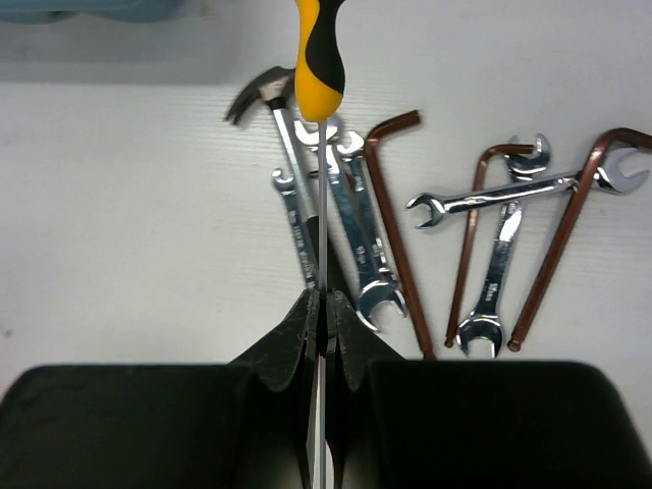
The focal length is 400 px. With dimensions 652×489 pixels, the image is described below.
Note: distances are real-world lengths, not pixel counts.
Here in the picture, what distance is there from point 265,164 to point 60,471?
0.30m

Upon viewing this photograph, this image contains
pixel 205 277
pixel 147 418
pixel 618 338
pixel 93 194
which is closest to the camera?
pixel 147 418

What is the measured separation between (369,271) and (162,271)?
0.18 meters

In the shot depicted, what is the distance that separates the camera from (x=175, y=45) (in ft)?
1.09

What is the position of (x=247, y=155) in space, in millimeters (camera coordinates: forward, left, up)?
(320, 60, 70)

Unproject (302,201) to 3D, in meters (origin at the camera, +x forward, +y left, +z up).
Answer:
(0.306, 0.015, 0.032)

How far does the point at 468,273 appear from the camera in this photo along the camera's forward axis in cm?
27.9

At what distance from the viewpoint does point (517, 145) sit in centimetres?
26.5

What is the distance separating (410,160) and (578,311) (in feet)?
0.49

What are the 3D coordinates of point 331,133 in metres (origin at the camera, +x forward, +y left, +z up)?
(0.298, -0.007, 0.081)

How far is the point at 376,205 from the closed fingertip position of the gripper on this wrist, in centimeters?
15.9

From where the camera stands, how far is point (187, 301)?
336mm

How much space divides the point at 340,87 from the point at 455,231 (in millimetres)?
196

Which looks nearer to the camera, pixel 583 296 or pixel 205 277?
pixel 583 296

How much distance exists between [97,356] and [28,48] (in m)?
0.29

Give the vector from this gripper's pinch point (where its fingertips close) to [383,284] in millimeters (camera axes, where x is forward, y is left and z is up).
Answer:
(138, -44, -9)

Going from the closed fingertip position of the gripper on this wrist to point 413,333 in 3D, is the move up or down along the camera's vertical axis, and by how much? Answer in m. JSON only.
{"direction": "down", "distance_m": 0.045}

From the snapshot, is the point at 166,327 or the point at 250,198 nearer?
the point at 250,198

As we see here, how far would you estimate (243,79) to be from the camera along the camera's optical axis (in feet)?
1.05

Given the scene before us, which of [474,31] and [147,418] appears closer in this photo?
[147,418]

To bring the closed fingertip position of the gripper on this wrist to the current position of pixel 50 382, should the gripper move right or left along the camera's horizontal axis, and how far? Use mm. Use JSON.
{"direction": "left", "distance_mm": 23}

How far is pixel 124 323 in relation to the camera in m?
0.35

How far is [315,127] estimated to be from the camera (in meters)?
0.30

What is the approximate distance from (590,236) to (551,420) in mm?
279

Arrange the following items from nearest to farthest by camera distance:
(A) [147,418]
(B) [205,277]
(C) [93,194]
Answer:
1. (A) [147,418]
2. (B) [205,277]
3. (C) [93,194]

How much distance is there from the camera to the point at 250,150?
0.32 m

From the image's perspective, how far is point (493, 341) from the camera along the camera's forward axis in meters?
0.27
